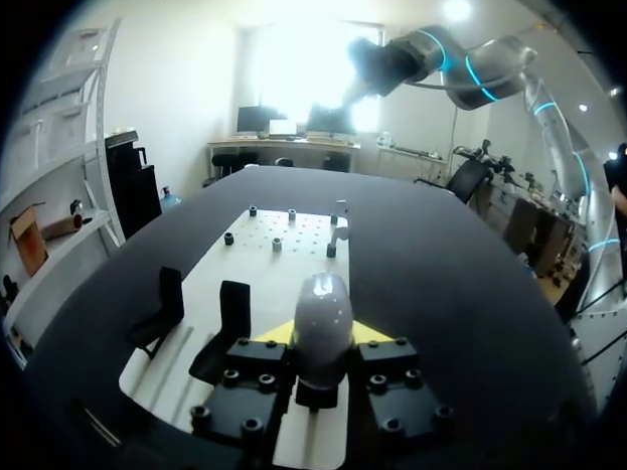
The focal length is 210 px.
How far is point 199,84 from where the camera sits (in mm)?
1670

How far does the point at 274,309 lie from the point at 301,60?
3189 millimetres

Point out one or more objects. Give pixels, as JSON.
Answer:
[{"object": "case", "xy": [323, 302]}]

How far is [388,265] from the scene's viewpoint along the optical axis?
231 mm

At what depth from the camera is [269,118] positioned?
2.37 metres

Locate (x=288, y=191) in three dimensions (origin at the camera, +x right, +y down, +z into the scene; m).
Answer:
(-0.053, -0.091, 0.436)

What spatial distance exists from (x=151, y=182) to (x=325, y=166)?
1.71 meters

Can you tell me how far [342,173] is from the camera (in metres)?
0.62

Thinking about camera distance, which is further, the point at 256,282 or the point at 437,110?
the point at 437,110

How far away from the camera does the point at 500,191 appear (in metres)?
1.23

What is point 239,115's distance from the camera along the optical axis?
2352mm

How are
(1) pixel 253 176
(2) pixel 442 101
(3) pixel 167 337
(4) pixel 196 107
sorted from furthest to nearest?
(2) pixel 442 101
(4) pixel 196 107
(1) pixel 253 176
(3) pixel 167 337

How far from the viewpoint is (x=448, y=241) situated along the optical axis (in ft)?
0.95

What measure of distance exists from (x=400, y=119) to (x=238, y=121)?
212.0 cm

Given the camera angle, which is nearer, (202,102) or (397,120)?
(202,102)

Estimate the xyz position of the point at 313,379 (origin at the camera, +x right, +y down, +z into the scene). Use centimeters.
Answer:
(-0.1, 6.2, 7.5)

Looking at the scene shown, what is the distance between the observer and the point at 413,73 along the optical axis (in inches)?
9.33

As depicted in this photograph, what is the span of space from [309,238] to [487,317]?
23.0 cm
